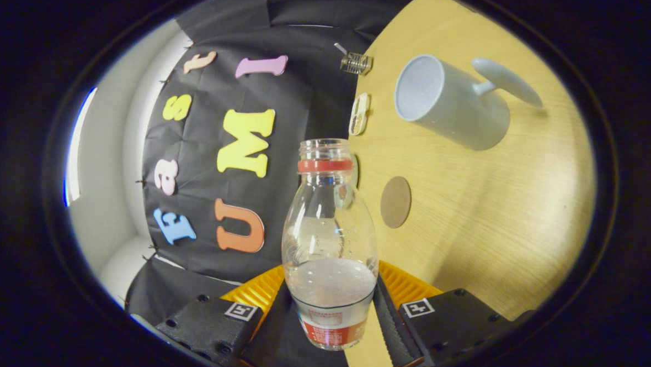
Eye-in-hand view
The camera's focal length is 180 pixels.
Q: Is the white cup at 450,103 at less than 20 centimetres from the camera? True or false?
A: True
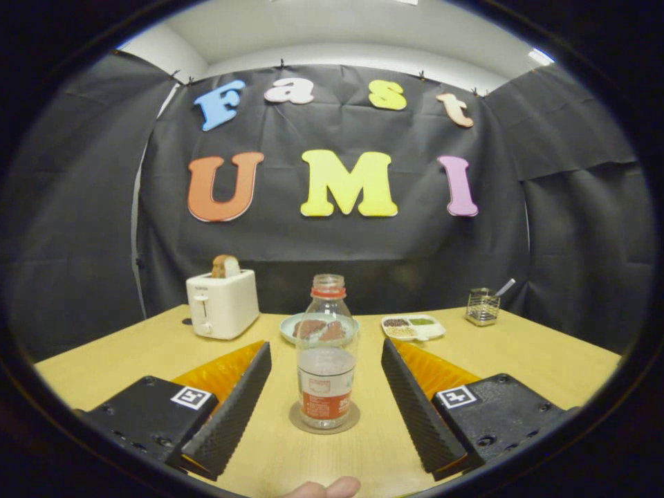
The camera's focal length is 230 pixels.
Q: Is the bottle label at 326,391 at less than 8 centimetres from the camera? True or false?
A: False
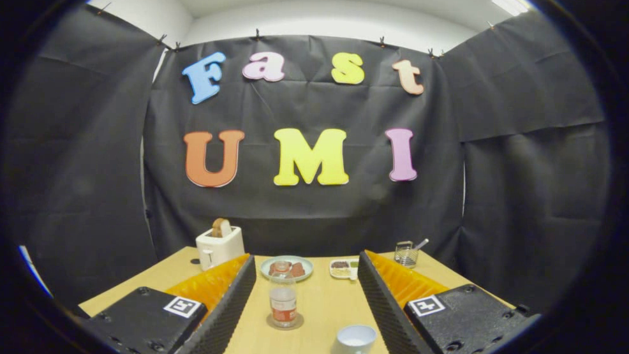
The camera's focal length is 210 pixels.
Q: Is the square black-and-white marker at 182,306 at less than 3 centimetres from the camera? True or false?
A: False
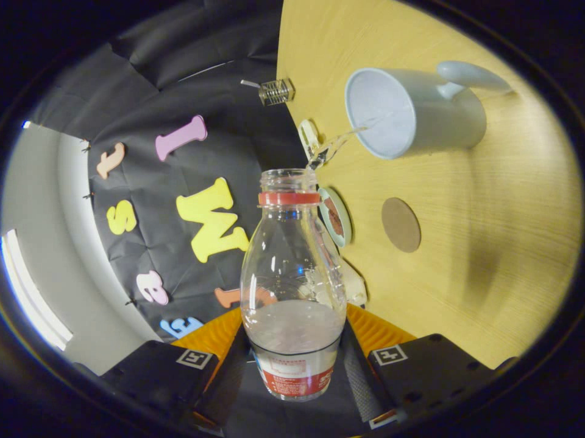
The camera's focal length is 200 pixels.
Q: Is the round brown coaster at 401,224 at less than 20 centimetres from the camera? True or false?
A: False
